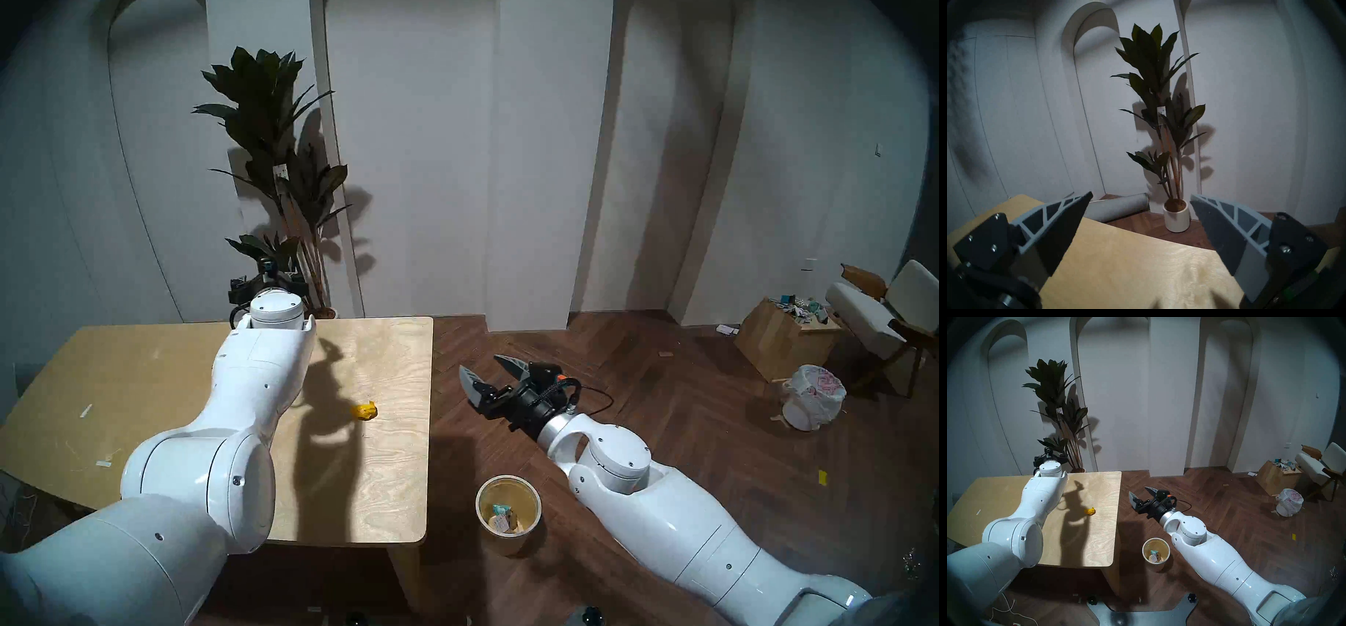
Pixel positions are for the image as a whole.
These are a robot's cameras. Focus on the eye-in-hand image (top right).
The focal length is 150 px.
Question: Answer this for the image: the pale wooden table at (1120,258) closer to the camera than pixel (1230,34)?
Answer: Yes.

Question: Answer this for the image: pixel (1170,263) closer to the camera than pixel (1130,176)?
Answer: Yes.

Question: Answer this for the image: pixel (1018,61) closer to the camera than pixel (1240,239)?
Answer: No.

